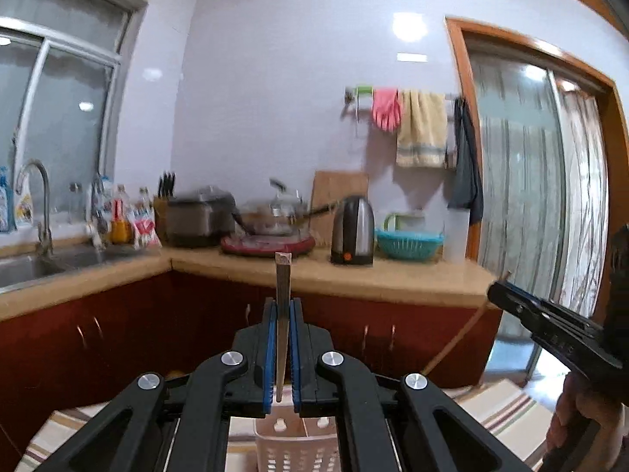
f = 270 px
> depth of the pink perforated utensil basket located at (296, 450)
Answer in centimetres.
23.2cm
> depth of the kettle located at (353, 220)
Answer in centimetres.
80.9cm
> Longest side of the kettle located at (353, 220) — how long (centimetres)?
21.6cm
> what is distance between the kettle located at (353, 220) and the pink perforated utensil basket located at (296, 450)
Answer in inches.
26.8in
